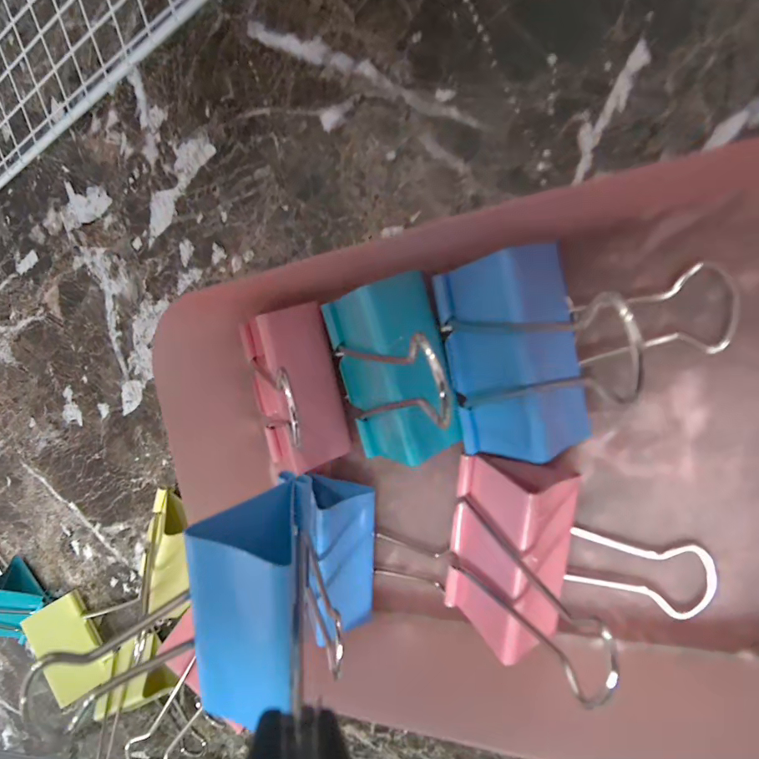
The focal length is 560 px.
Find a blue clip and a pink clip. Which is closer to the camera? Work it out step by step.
Blue clip: at (251, 607), depth ≈ 11.9 cm
Pink clip: at (513, 554), depth ≈ 16.5 cm
Comparison: 11.9 < 16.5
Closer to the camera: blue clip
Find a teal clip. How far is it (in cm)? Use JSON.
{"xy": [13, 607], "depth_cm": 32.7}
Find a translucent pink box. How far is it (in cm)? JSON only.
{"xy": [730, 703], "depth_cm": 15.6}
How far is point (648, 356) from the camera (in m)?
0.146
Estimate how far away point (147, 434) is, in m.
0.253
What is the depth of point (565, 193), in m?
0.147
